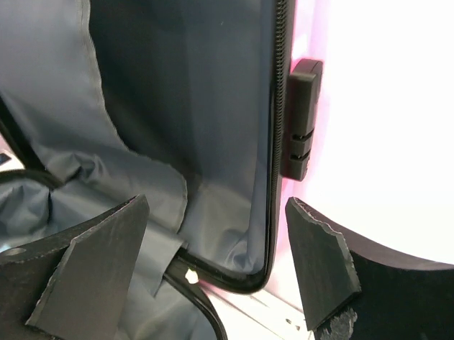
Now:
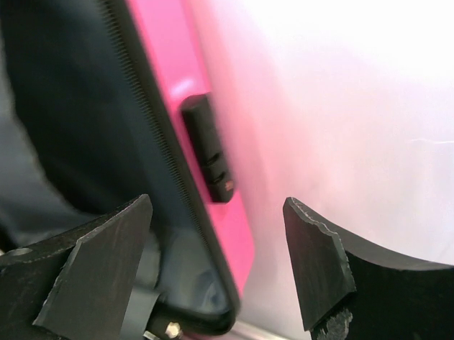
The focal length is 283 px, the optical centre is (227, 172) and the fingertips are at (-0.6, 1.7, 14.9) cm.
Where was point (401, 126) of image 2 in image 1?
out of view
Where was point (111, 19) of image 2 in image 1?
out of view
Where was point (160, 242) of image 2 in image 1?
[189, 191]
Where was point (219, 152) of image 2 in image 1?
[313, 129]
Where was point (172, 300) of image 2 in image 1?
[193, 249]
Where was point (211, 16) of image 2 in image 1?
out of view
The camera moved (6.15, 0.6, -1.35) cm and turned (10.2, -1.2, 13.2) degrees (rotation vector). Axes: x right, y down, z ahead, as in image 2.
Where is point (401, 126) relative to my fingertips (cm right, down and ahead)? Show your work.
Match in image 1: out of view, so can't triangulate
Depth ≈ 22.2 cm
Right of the camera ≈ 13.9 cm
Down from the camera ≈ -3.6 cm
From the fingertips = (right, down, depth) − fingertips = (13.9, -3.6, 22.2) − (-0.6, 1.7, 14.9) = (14.5, -5.3, 7.3) cm
Between the fingers? no
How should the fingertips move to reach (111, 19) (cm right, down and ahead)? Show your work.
Match in image 1: out of view, so can't triangulate
Depth ≈ 14.2 cm
Right of the camera = (x − centre x) × depth / focal length = (111 − 227) × 14.2 / 283 = -5.8 cm
Down from the camera = (y − centre y) × depth / focal length = (19 − 172) × 14.2 / 283 = -7.7 cm
From the fingertips = (right, down, depth) − fingertips = (-5.8, -7.7, 14.2) − (-0.6, 1.7, 14.9) = (-5.2, -9.4, -0.7) cm
Between the fingers? no
